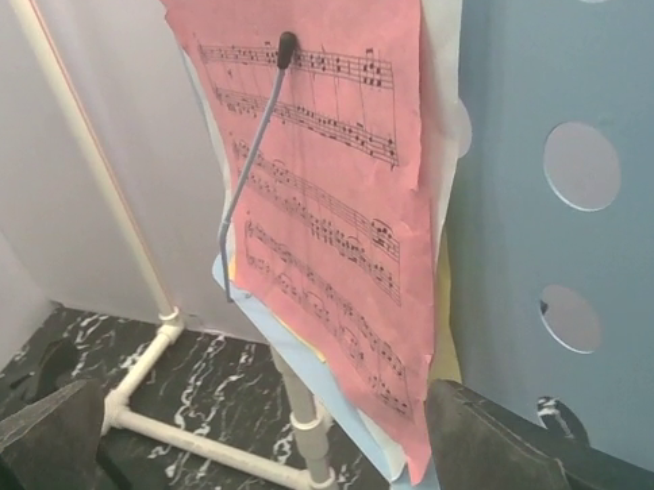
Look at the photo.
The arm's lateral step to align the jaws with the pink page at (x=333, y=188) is 3 cm right.
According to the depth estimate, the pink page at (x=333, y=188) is 25 cm from the camera.
